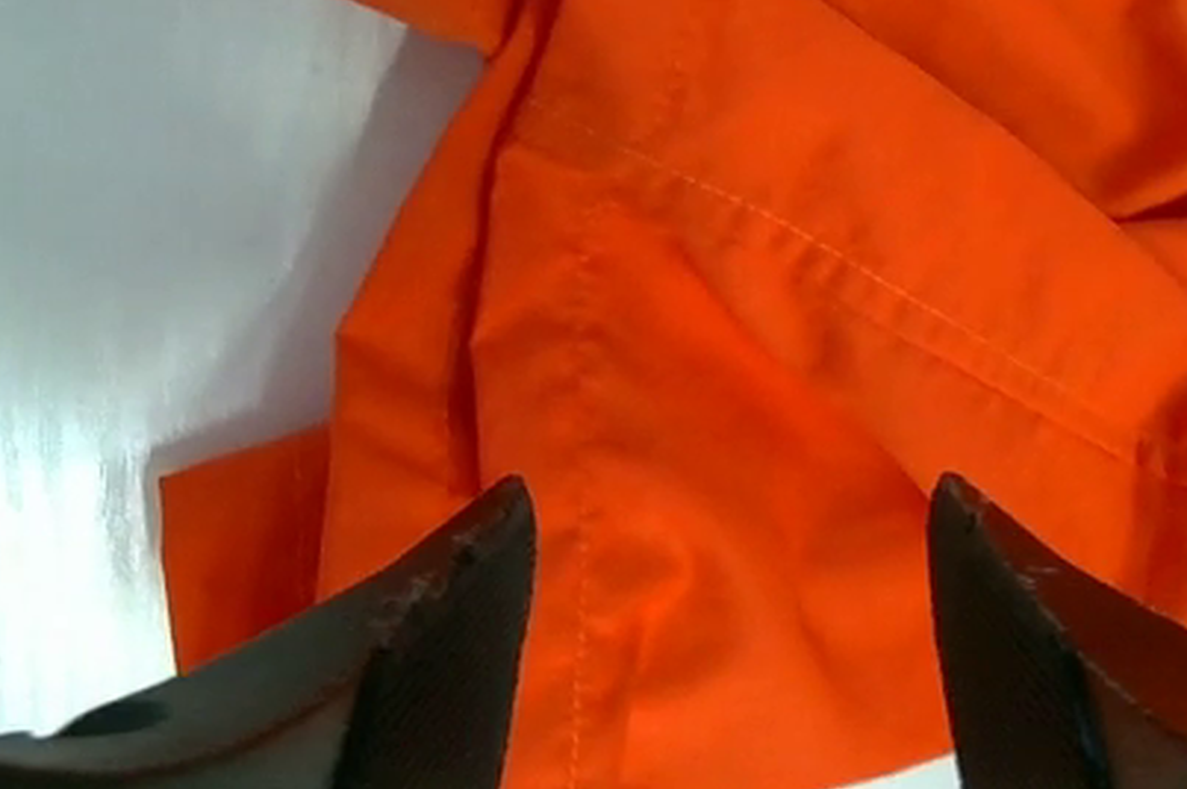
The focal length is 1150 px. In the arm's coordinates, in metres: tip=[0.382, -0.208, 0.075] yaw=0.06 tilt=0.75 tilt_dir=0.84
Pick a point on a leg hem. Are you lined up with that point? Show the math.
Leg hem: pixel (531, 351)
Where the gripper would land if it went straight down: (525, 352)
Gap right in the picture ≈ 0.001 m
Gap up in the picture ≈ 0.000 m
Picture right, in the arm's axes = (cos(yaw), sin(yaw)) = (cos(0.06), sin(0.06)) = (0.998, 0.060)
Picture up, in the arm's axes = (-sin(yaw), cos(yaw)) = (-0.060, 0.998)
Move = gap right * picture right + gap up * picture up = 0.001 * (0.998, 0.060) + 0.000 * (-0.060, 0.998) = (0.001, 0.000) m
Target = tip + move = (0.382, -0.208) + (0.001, 0.000) = (0.383, -0.208) m
Length of the move = sqrt(0.001^2 + 0.000^2) = 0.001 m
Lined up (within 0.02 m)? 0.001 < 0.02, so yes
